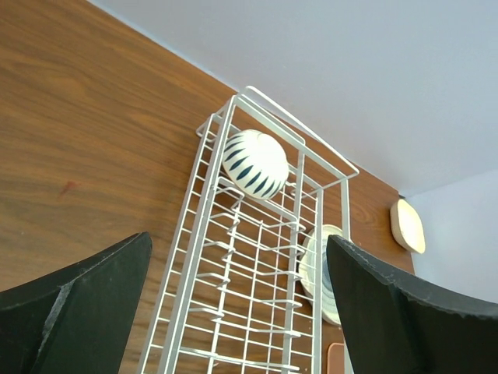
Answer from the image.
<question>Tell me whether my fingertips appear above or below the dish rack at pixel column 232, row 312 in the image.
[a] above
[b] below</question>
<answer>[a]</answer>
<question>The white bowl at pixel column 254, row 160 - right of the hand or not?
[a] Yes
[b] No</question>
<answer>[a]</answer>
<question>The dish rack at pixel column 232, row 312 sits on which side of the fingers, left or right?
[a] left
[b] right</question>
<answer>[a]</answer>
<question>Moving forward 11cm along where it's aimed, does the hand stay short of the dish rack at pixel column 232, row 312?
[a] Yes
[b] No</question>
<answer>[b]</answer>
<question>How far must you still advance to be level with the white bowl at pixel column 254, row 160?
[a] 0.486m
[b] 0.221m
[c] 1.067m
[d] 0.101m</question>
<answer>[b]</answer>
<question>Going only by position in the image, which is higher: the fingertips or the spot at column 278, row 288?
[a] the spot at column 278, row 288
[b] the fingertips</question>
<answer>[b]</answer>
